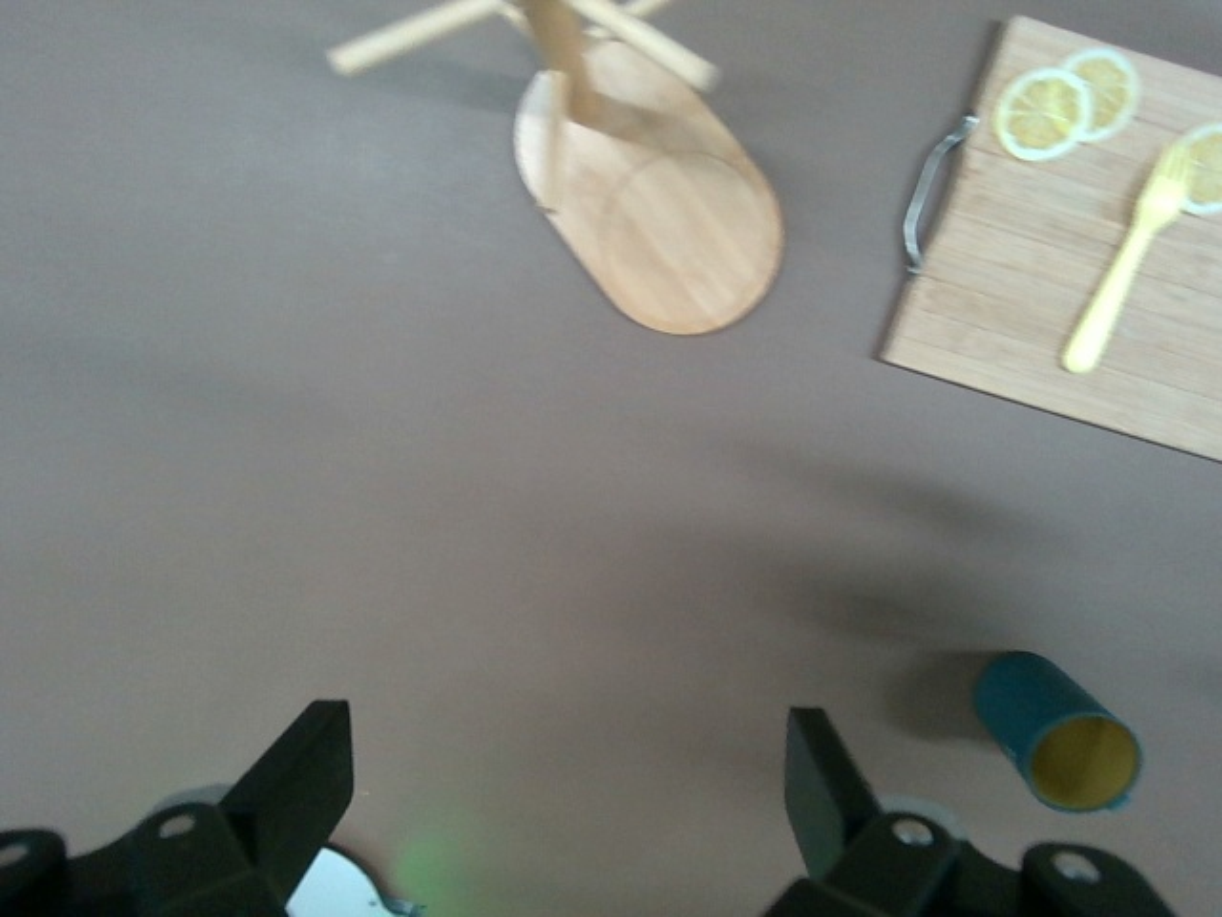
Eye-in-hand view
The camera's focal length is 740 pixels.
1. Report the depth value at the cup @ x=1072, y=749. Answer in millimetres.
571
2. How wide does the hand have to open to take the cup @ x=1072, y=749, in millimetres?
78
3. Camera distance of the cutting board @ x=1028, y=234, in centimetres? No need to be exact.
52
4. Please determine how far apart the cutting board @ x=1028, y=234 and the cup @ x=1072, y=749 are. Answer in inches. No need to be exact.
15
